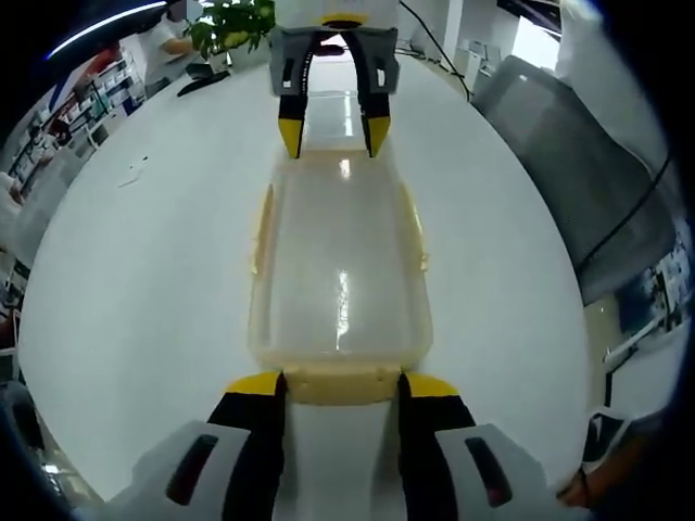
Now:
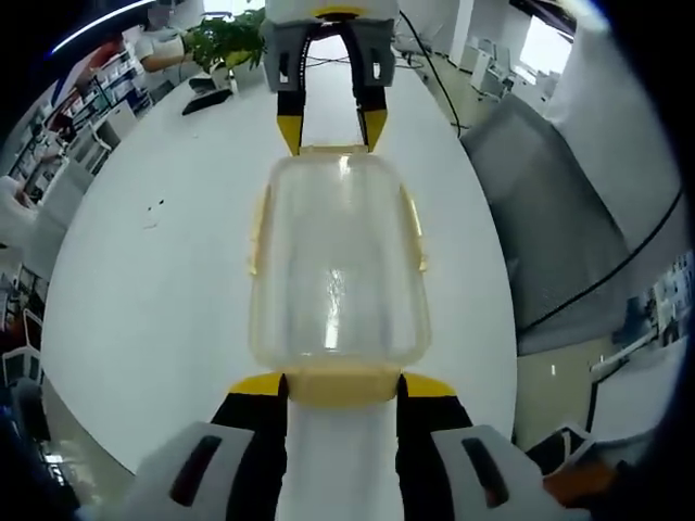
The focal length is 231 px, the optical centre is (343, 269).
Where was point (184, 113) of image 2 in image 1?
[179, 94]
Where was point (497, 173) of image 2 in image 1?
[512, 129]
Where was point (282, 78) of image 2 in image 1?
moved
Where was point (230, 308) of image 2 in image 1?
[207, 247]
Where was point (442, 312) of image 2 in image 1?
[501, 244]
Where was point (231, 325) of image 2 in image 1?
[205, 269]
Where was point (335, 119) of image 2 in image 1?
[339, 81]
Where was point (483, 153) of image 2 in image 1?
[495, 113]
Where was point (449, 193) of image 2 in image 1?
[471, 137]
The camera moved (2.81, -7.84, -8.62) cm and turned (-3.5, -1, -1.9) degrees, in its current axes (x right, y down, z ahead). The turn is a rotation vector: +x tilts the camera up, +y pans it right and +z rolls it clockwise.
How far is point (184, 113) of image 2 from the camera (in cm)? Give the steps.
Match in image 1: (179, 94)
Lens distortion: too large to triangulate
Depth ≈ 47.4 cm
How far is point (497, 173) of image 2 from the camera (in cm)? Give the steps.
Match in image 1: (512, 129)
Lens distortion: too large to triangulate
Depth ≈ 33.8 cm
